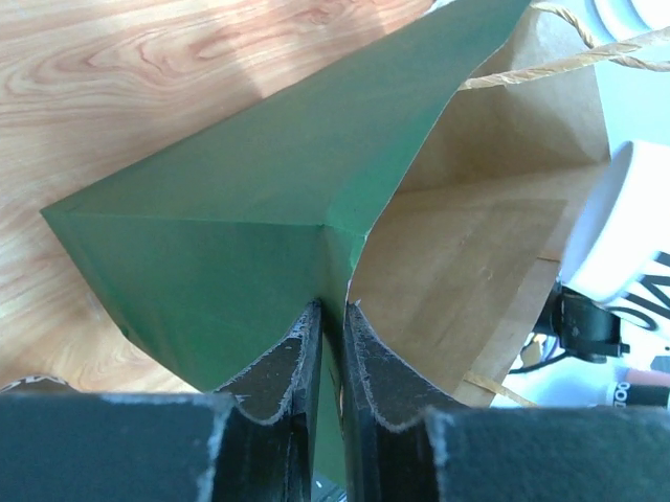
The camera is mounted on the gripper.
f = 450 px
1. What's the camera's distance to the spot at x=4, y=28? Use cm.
30.5 centimeters.
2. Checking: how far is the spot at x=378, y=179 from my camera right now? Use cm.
13.8 centimeters.
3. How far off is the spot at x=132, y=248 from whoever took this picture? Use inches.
8.9 inches.
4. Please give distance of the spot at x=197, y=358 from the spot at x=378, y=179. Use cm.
15.4 centimeters.
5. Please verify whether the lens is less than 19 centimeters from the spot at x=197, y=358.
No.
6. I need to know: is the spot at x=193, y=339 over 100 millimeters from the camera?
Yes.
